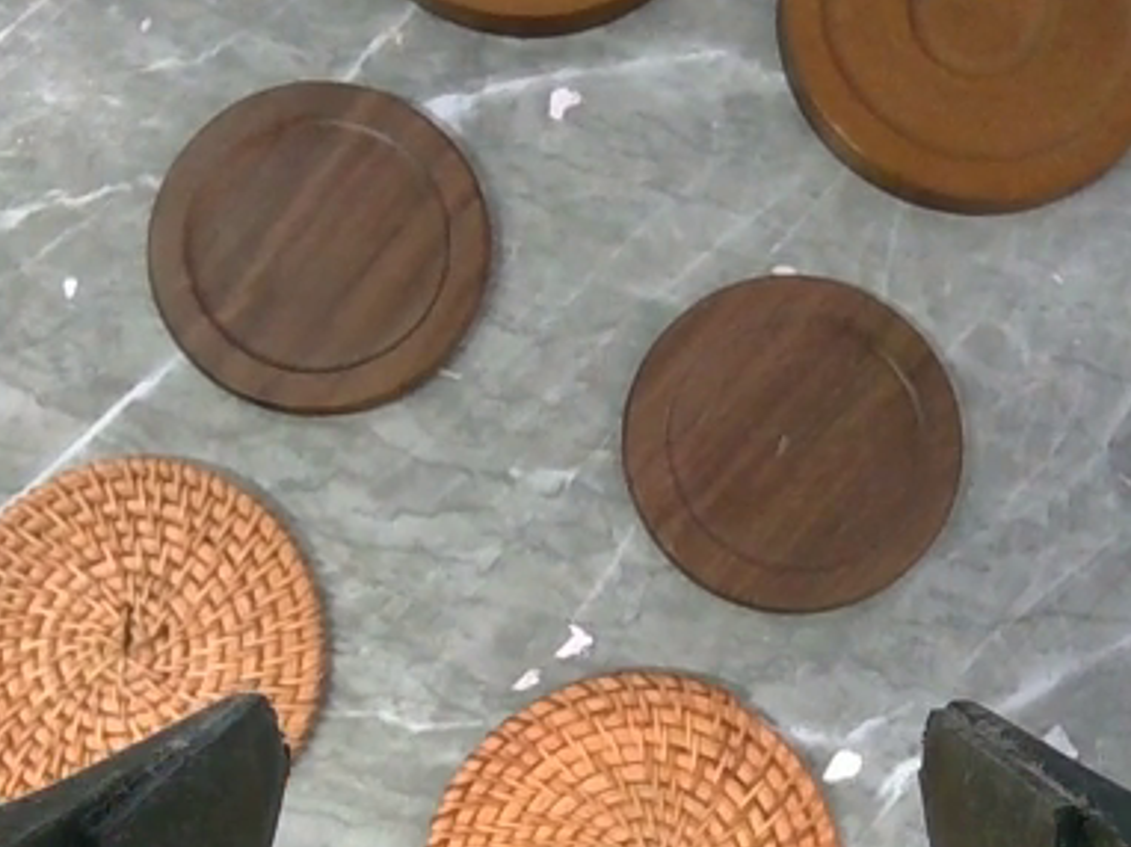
**Is the dark brown coaster located at (321, 220)'s width under 140 millimetres? Return a boolean.**
true

**What's the z-distance of the dark brown coaster located at (321, 220) from the camera?**
307 millimetres

